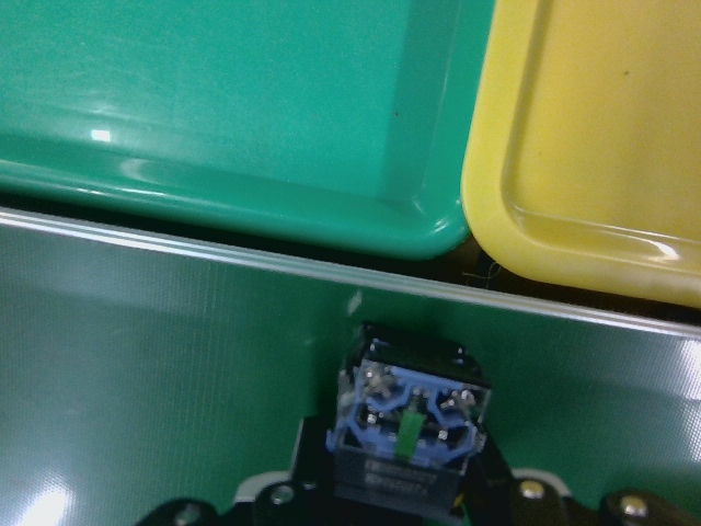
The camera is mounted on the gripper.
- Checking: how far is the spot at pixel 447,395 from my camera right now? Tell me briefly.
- The spot at pixel 447,395 sits about 12.5 centimeters away.
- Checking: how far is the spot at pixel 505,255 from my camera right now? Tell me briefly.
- The spot at pixel 505,255 sits about 18.8 centimeters away.
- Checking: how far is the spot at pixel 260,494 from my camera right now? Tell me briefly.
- The spot at pixel 260,494 sits about 11.2 centimeters away.
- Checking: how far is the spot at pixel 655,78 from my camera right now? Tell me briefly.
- The spot at pixel 655,78 sits about 20.8 centimeters away.
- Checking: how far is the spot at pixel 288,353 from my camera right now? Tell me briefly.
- The spot at pixel 288,353 sits about 15.1 centimeters away.
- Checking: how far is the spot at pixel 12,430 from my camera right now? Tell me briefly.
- The spot at pixel 12,430 sits about 15.3 centimeters away.
